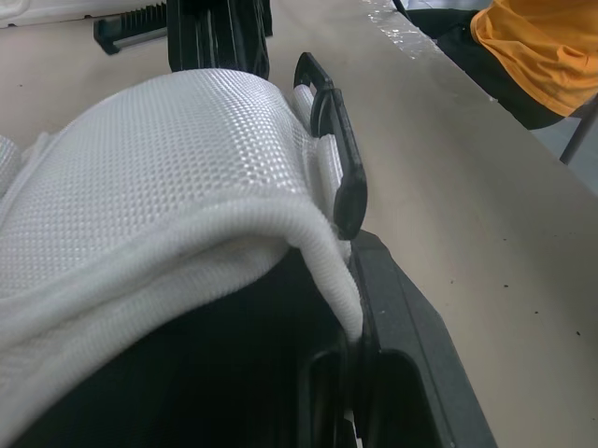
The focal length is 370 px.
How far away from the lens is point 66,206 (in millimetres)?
61

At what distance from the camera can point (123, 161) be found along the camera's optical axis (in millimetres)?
64

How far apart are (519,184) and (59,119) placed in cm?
23.3

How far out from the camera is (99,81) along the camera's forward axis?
0.223m

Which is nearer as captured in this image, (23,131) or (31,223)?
(31,223)

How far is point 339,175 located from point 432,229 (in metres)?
0.094

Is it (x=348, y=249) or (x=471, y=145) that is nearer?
(x=348, y=249)

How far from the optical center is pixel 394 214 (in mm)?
154

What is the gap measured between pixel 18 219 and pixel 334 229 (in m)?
0.056

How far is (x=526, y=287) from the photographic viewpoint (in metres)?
0.131

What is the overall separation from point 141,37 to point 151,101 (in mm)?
100

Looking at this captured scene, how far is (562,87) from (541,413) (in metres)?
0.945

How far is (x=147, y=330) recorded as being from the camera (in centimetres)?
5.6

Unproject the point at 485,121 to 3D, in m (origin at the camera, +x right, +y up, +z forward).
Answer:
(0.102, 0.054, 0.200)

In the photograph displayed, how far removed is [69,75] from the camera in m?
0.228

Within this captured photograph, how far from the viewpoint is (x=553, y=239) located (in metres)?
0.146

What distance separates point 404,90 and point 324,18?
0.120 m

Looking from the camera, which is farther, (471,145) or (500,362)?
(471,145)

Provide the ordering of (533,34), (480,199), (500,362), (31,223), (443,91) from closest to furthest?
(31,223) → (500,362) → (480,199) → (443,91) → (533,34)

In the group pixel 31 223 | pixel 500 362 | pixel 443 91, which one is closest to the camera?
pixel 31 223

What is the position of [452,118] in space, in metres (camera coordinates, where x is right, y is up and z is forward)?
(0.084, 0.056, 0.202)

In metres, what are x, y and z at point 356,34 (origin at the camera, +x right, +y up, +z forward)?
(0.043, 0.140, 0.276)

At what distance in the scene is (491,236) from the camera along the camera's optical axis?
0.480 ft
